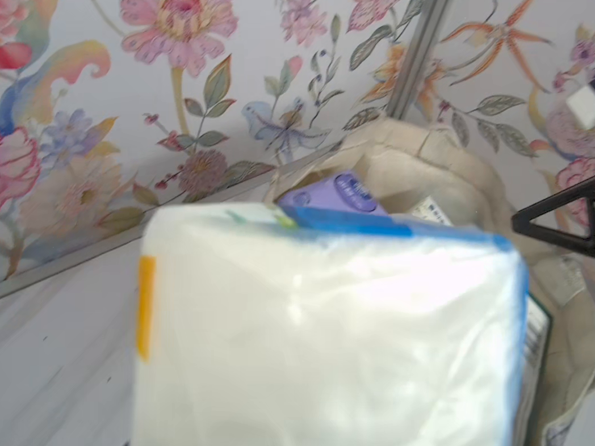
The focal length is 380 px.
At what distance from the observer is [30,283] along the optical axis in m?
0.552

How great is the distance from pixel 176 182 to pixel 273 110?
19.9 centimetres

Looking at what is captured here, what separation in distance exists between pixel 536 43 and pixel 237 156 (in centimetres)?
53.1

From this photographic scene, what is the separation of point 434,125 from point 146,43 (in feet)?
1.965

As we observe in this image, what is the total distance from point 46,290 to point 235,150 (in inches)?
12.99

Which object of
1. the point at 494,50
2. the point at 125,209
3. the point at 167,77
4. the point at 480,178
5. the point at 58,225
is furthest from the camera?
the point at 494,50

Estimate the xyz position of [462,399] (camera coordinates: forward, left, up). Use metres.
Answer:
(0.070, -0.030, -0.029)

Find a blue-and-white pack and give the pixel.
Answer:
[317,359]

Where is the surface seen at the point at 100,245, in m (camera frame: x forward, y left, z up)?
(0.589, 0.292, -0.028)

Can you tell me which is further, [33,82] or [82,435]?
[82,435]

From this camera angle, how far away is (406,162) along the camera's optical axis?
39.7 centimetres

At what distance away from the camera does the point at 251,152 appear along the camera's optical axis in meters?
0.690

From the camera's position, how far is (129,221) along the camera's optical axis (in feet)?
2.026

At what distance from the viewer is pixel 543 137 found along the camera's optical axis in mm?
637

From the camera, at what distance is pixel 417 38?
73.5 cm

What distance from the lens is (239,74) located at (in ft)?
1.845

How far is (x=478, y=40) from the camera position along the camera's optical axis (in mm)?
660

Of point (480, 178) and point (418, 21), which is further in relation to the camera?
point (418, 21)
